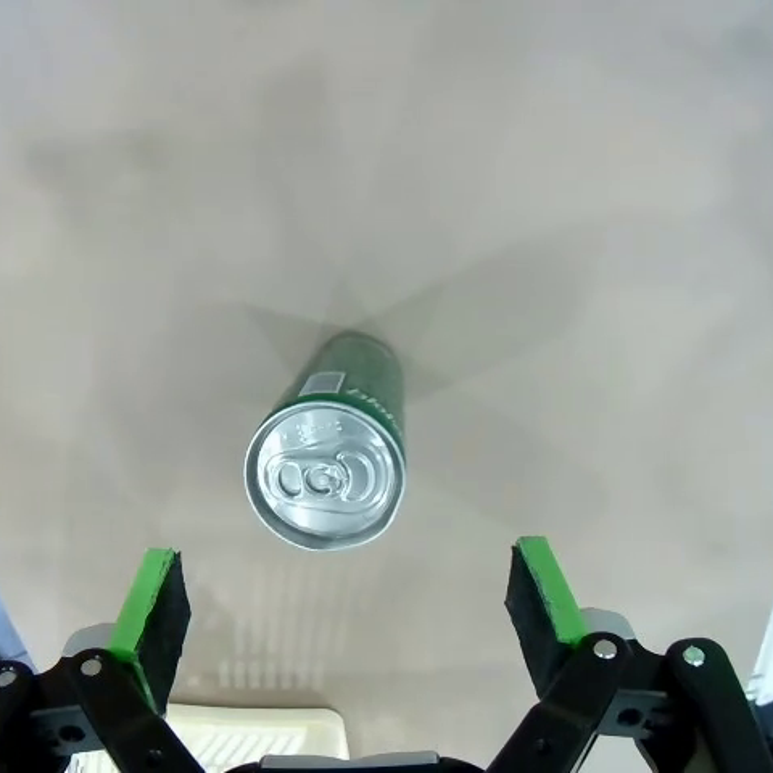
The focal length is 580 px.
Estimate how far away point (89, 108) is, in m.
0.268
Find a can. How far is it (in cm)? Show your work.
Location: (326, 459)
Opposite edges: (252, 441), (403, 441)
Apparent span = 403 − 252 = 151 px
Real span ≈ 4.8 cm
Distance from the camera = focal length × real span / apparent span = 580 × 4.8 / 151 = 18.4 cm
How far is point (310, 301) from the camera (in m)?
0.295
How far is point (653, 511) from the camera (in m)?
0.322
